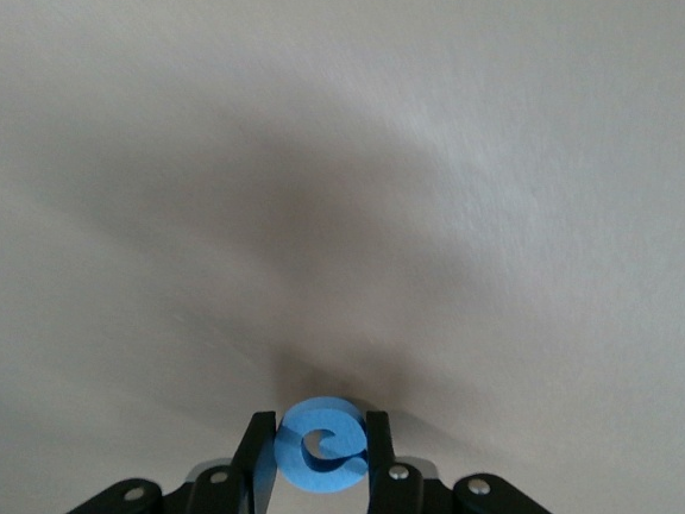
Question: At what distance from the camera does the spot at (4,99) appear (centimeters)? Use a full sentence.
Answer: The distance from the camera to the spot at (4,99) is 14.6 centimeters.

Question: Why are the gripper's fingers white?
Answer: They aren't white; the gripper's fingers are black.

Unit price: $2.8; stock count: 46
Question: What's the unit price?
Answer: $2.8 per unit

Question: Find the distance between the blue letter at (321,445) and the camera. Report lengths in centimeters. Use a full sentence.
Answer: Looking through the camera, the blue letter at (321,445) is about 14.8 centimeters away.

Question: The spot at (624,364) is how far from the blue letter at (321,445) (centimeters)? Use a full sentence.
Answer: The segment joining the blue letter at (321,445) and the spot at (624,364) has a length of 10.6 centimeters.

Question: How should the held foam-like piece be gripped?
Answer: Gently, without squashing it

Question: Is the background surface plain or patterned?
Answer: Plain

